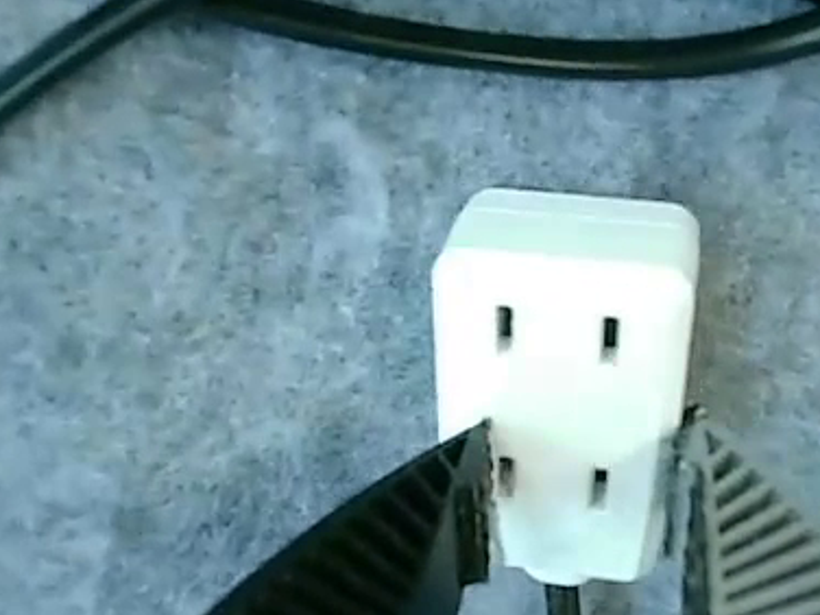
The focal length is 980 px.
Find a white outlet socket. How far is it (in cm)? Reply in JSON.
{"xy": [565, 312], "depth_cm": 13.2}
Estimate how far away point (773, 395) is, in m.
0.163
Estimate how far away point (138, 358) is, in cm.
15.1
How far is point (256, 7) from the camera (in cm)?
12.6
